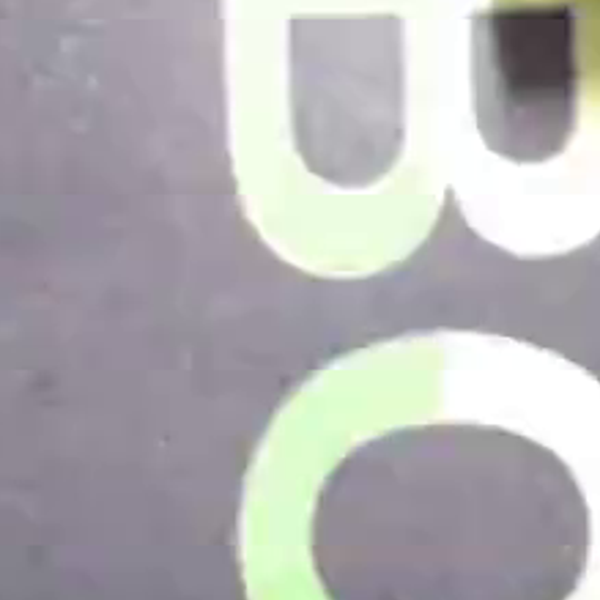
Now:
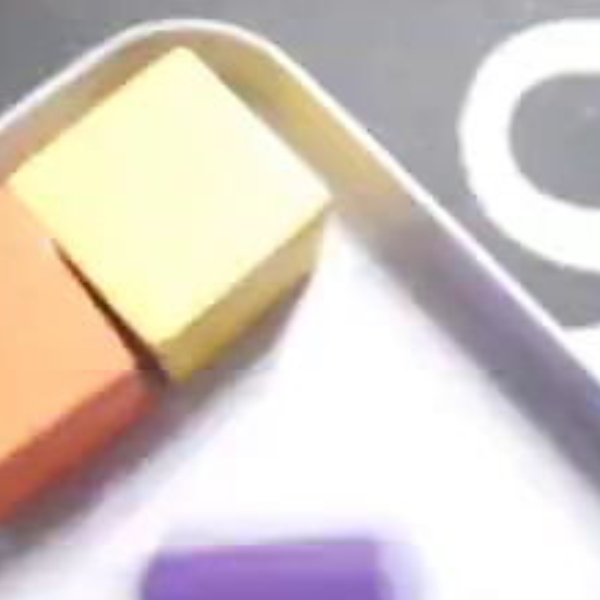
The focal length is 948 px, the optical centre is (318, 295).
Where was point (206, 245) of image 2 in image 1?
out of view
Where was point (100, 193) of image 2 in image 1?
out of view
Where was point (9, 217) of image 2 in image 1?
out of view
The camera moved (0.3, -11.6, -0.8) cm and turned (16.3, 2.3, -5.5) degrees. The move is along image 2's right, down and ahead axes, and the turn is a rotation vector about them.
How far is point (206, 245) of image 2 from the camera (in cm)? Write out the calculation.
Same point in image 1: out of view, so can't triangulate
Depth: about 9.5 cm
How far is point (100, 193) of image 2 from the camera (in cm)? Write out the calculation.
Same point in image 1: out of view, so can't triangulate
Depth: about 9.5 cm
